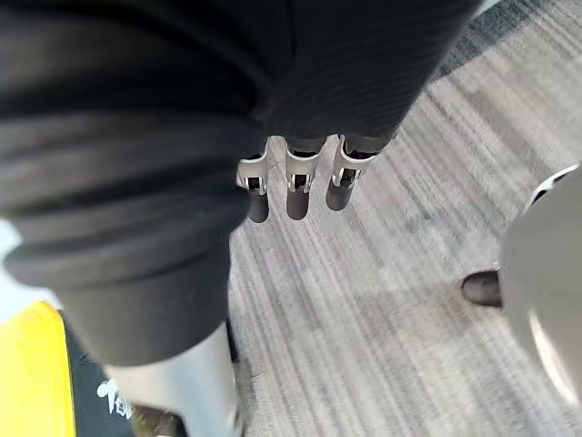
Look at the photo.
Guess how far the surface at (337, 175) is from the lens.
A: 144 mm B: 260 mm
A: 144 mm

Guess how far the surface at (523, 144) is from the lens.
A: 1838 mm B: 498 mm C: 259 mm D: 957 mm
B: 498 mm

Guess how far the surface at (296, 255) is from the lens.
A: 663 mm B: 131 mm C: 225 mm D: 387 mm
A: 663 mm

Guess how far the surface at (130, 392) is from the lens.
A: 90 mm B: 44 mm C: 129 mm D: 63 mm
D: 63 mm

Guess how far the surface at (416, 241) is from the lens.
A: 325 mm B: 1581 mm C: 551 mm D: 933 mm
C: 551 mm

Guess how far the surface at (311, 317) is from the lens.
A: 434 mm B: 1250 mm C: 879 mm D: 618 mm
D: 618 mm

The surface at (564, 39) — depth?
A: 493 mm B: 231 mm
A: 493 mm

